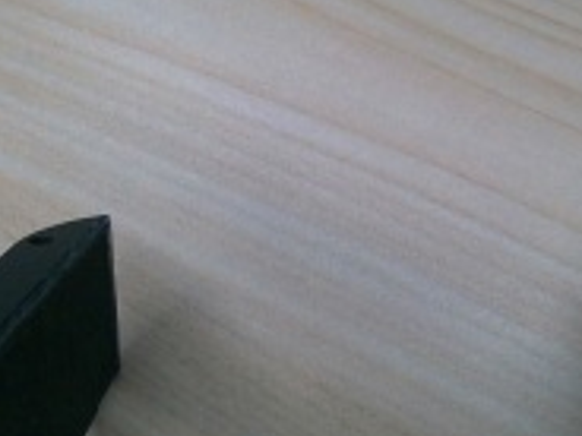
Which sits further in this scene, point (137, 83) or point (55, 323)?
point (137, 83)

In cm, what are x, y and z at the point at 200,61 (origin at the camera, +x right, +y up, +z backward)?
(-1.7, 3.0, -13.1)

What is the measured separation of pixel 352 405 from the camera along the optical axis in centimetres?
10.0

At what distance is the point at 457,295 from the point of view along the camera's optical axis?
0.107m

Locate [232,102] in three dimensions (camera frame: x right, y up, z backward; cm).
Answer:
(-1.1, 2.1, -12.6)

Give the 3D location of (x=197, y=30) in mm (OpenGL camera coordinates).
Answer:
(-18, 37, -135)

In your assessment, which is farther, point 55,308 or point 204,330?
point 204,330

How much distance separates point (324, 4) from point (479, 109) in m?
0.038

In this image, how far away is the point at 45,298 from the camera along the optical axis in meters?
0.067

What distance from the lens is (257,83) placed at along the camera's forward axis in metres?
0.128

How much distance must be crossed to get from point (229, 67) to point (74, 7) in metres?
0.036

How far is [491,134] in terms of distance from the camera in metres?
0.121

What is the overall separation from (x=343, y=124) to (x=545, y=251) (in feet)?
0.134

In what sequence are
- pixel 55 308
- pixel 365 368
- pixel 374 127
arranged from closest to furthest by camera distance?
pixel 55 308
pixel 365 368
pixel 374 127

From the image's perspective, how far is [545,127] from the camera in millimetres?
121

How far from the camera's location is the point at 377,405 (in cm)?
10.0

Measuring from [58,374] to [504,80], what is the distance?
9.4cm

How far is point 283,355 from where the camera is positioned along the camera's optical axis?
4.08 inches

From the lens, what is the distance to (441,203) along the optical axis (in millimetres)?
115

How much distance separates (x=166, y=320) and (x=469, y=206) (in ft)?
0.173

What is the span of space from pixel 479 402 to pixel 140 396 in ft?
0.161

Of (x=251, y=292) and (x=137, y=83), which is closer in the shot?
(x=251, y=292)

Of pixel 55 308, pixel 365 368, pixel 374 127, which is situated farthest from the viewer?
pixel 374 127
